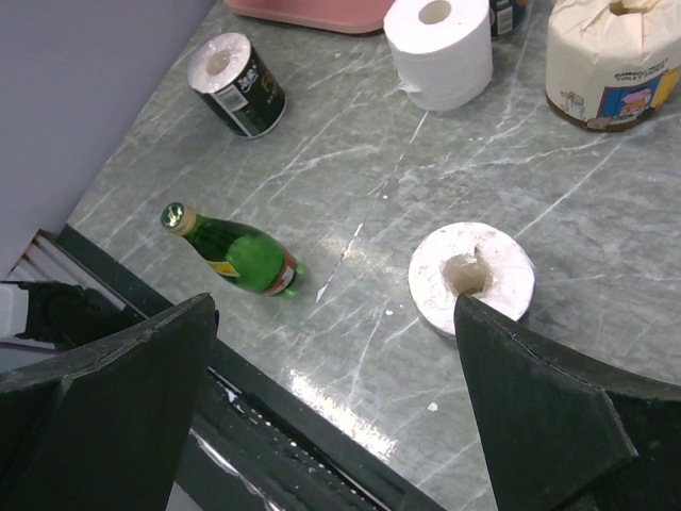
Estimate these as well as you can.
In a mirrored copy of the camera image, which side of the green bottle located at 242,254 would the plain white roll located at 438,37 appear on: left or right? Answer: left
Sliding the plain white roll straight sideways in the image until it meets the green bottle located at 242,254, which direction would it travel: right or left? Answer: left
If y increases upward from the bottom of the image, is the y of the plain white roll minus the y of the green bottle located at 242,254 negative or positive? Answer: positive
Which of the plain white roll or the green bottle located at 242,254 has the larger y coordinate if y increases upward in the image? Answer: the plain white roll
